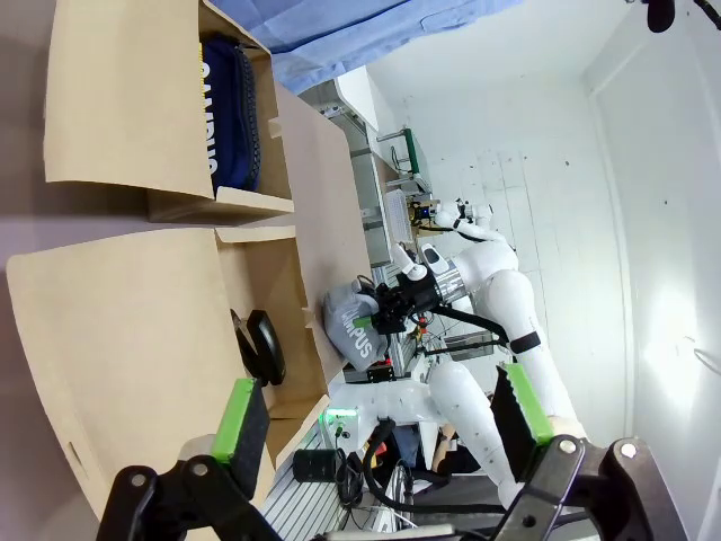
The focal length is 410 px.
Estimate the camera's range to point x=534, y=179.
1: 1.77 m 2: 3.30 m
2
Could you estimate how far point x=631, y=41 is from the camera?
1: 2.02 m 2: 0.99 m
1
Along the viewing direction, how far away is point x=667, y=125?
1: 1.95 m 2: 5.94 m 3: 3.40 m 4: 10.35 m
1
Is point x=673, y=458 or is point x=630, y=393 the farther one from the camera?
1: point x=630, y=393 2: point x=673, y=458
1
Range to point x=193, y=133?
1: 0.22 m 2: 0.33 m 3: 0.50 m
2
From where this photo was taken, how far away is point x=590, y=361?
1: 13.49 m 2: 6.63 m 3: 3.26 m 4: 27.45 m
3
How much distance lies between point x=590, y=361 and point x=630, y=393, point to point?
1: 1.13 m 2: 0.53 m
2
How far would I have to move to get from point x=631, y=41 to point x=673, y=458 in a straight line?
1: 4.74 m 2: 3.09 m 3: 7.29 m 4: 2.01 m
2
